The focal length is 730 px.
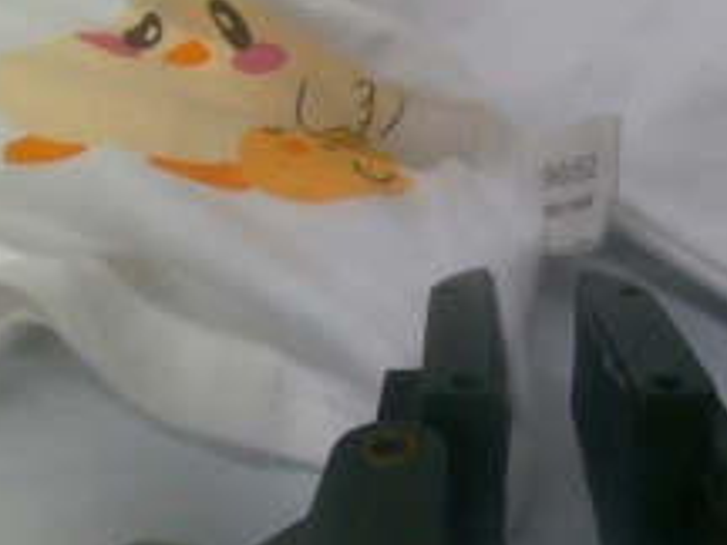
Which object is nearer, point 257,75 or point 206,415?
point 206,415

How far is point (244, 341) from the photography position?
129 millimetres

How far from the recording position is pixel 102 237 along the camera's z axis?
0.146 meters

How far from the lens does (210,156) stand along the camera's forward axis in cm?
15.8

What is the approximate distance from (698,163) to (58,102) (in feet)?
0.470

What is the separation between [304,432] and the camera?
0.366 ft

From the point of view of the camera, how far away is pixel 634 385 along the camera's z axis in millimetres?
70

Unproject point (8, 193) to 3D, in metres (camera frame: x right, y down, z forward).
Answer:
(-0.073, -0.017, 0.165)

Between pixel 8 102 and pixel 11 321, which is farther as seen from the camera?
pixel 8 102

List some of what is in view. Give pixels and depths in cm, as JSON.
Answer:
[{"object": "paper-like label", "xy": [573, 183], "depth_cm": 11.5}]

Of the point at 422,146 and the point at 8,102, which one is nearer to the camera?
the point at 422,146

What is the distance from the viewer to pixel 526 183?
126 millimetres

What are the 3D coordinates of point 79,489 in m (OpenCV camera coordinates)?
(-0.050, 0.039, 0.138)

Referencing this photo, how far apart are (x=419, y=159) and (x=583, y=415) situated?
72 mm

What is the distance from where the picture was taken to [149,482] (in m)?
0.134

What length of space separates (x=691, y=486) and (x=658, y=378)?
11 mm

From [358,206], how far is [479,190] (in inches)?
0.90

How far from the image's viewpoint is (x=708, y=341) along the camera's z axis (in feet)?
0.390
